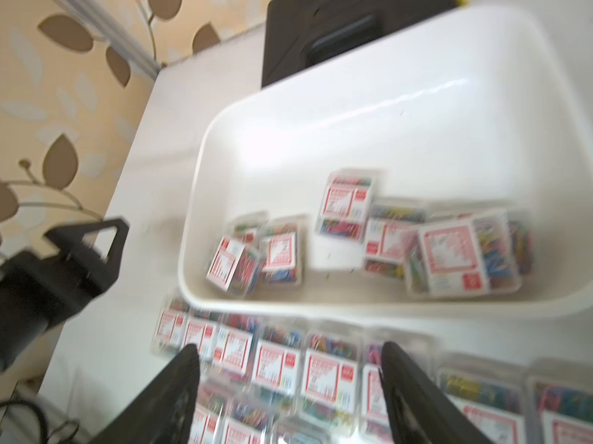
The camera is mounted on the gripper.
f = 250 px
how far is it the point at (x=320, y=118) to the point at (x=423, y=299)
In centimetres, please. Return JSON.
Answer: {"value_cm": 23.4}
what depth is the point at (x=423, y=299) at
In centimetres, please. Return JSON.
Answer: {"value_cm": 19.3}
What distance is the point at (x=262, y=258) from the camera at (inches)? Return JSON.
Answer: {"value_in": 11.0}
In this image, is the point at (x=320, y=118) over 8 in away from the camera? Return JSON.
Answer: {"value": true}
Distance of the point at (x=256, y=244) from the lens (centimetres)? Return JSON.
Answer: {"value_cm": 29.6}
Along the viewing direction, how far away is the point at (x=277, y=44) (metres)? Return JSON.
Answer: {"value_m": 0.355}
